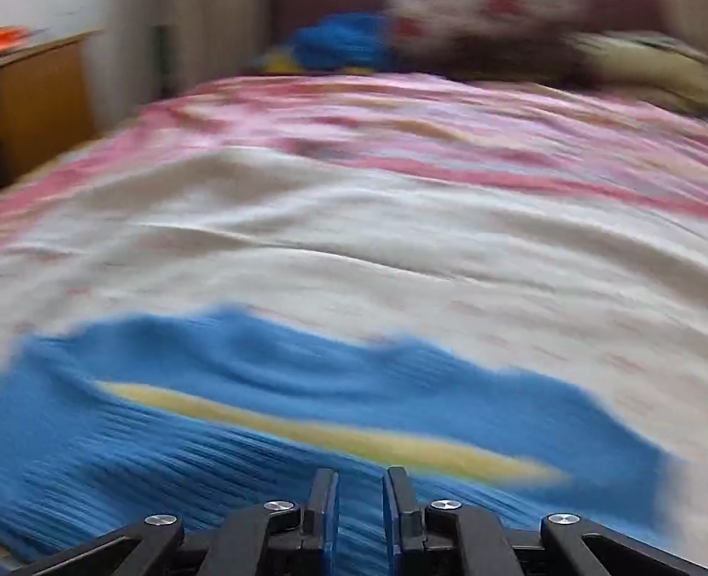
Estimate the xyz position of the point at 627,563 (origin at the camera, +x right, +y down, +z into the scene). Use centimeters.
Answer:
(4.3, 4.2, 6.9)

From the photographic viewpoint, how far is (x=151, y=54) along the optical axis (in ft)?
7.454

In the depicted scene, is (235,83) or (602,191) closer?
(602,191)

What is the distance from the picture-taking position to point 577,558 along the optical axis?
2.71 inches

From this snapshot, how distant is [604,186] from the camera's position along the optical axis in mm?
553

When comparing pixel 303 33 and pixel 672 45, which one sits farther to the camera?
pixel 303 33

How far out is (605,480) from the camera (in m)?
0.202

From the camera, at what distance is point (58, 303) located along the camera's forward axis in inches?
15.31

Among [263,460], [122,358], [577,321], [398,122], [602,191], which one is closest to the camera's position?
[263,460]

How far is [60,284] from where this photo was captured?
0.407m

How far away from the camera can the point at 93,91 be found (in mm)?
1378

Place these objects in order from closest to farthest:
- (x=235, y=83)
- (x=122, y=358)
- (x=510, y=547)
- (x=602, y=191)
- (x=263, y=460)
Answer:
(x=510, y=547)
(x=263, y=460)
(x=122, y=358)
(x=602, y=191)
(x=235, y=83)

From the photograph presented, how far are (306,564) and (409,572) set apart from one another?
19mm

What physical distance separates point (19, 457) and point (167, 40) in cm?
251.0

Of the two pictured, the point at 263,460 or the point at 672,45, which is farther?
the point at 672,45

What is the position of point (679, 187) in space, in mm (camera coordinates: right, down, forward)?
(388, -131, 560)

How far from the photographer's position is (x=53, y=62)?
1.224 m

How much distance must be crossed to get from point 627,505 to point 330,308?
23.6 cm

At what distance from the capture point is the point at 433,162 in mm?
628

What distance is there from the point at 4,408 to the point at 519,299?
34.0 centimetres

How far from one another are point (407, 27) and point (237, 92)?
708mm

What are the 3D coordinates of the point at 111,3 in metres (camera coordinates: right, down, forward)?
(-1.039, -1.263, 1.949)

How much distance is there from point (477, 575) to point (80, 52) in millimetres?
1639
